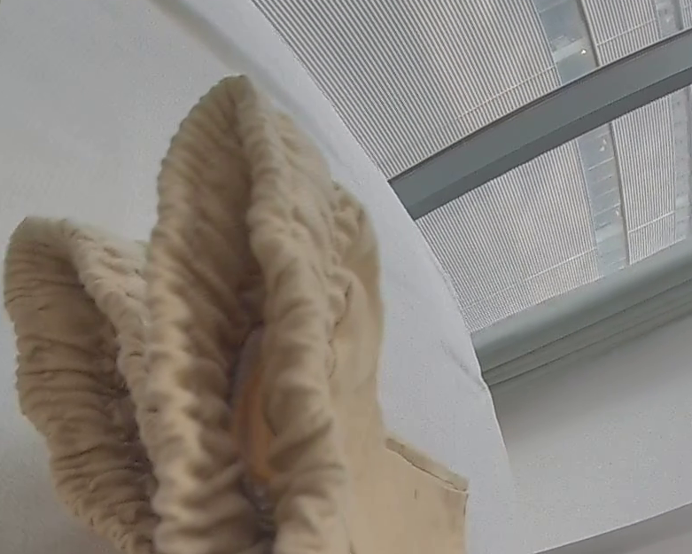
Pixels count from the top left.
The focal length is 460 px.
(1) Camera-to-pixel column 364, row 94 range? Give it in m. Return JSON.
Solution: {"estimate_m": 1.35}
(2) pixel column 27, row 545 or pixel column 525, row 489 nearer to camera
Return JSON.
Solution: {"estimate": "pixel column 27, row 545"}
(3) I'm trying to tell which is farther from the camera, pixel column 650, row 237 or pixel column 618, row 49. Return JSON.
Solution: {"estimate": "pixel column 650, row 237"}
(4) Find the depth of pixel column 50, row 70. Give it in m. Return JSON.
Solution: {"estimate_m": 0.20}
(5) Depth to pixel column 352, row 68, please. Give it in m. Return JSON.
Solution: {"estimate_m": 1.29}
(6) I want to know how far pixel column 50, row 70 is from pixel column 27, row 545. Give it in m. Return JSON.
Solution: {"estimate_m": 0.22}
